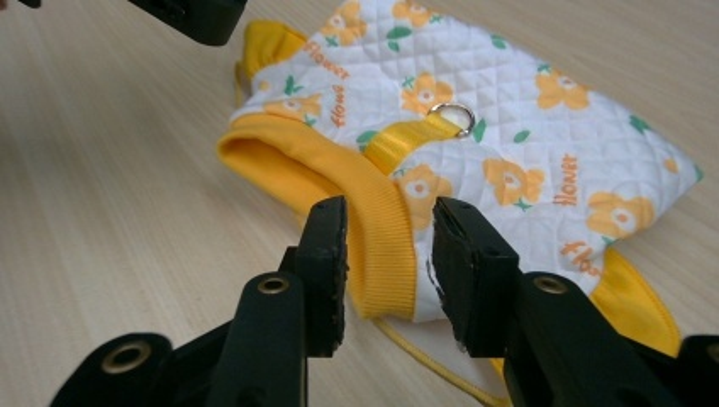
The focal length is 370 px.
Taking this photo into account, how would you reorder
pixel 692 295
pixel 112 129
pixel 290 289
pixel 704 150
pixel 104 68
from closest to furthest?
1. pixel 290 289
2. pixel 692 295
3. pixel 704 150
4. pixel 112 129
5. pixel 104 68

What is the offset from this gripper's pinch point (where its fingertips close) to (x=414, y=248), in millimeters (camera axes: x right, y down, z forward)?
(14, 12, 39)

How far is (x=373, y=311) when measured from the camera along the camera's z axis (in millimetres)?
150

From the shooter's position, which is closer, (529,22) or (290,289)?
(290,289)

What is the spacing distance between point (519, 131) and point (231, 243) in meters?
0.15

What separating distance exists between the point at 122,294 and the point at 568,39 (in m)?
0.32

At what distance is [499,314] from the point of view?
0.07 m

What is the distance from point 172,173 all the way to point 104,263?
0.192ft

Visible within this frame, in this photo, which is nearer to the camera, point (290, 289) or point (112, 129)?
point (290, 289)

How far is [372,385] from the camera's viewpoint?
0.492 feet

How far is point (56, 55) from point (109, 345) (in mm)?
317

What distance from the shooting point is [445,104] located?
0.658 ft

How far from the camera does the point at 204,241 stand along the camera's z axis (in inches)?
7.42

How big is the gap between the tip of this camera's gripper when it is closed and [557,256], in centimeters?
7.4

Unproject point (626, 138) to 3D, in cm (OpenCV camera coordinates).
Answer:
(12.0, -2.9, 16.3)

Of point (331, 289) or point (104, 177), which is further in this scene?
point (104, 177)

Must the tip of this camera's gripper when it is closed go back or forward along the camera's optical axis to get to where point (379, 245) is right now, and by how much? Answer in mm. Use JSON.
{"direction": "forward", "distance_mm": 40}

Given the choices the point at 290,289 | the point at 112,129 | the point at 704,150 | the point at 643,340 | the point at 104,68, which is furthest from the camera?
the point at 104,68

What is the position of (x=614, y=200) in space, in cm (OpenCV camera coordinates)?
(10.3, -0.1, 14.8)

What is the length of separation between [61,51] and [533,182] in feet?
1.12

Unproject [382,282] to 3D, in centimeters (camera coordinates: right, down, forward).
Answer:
(0.9, 3.2, 14.8)

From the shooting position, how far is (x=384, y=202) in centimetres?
15.9

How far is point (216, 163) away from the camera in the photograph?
0.703 feet

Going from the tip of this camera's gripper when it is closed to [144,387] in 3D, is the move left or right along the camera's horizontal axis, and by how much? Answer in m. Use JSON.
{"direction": "left", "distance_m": 0.039}

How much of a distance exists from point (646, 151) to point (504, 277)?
0.459 feet

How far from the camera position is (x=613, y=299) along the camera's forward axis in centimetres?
13.5

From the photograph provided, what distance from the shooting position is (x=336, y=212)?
3.66 inches
